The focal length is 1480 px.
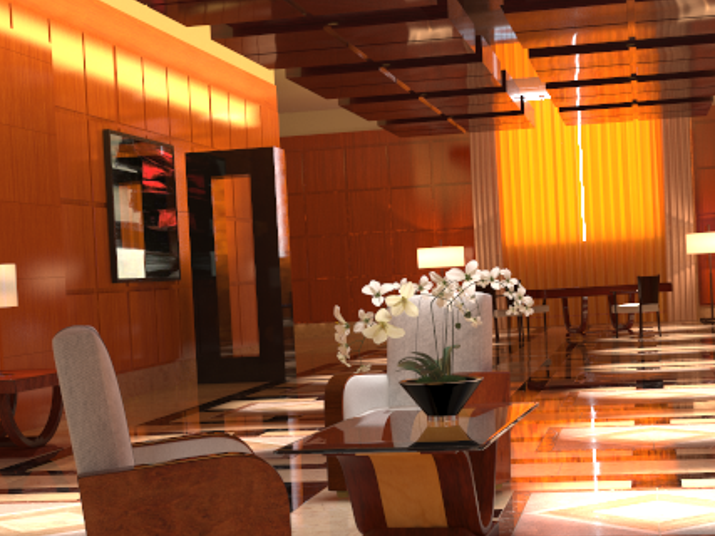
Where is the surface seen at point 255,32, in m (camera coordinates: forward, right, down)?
(13.43, -0.92, -2.11)

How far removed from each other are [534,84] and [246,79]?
7467 mm

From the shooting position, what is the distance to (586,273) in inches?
1046

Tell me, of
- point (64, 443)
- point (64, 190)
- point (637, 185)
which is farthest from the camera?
point (637, 185)

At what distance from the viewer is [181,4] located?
11747mm

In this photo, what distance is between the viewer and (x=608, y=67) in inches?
667

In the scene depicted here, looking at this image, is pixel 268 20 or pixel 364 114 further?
pixel 364 114

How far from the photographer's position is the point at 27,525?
22.3ft

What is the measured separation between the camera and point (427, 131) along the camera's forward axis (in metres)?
23.3

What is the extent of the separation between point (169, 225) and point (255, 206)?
0.93 m

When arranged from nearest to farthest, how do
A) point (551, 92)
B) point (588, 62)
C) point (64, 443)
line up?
point (64, 443) < point (588, 62) < point (551, 92)

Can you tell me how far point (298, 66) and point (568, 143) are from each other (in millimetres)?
11966

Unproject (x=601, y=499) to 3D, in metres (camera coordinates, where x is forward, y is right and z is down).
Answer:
(6.72, 1.11, 1.05)

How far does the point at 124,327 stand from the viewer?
46.9 ft

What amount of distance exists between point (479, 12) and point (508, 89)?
134 centimetres

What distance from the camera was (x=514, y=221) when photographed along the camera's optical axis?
26823mm

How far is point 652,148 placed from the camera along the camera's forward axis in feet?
86.3

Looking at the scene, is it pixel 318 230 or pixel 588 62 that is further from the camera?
pixel 318 230

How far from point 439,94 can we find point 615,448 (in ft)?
35.6

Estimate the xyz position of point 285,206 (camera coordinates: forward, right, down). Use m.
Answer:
(16.17, -0.79, -0.66)

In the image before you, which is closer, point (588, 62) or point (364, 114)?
point (588, 62)

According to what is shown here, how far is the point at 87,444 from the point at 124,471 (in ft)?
0.48

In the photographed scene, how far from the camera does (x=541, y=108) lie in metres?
26.7
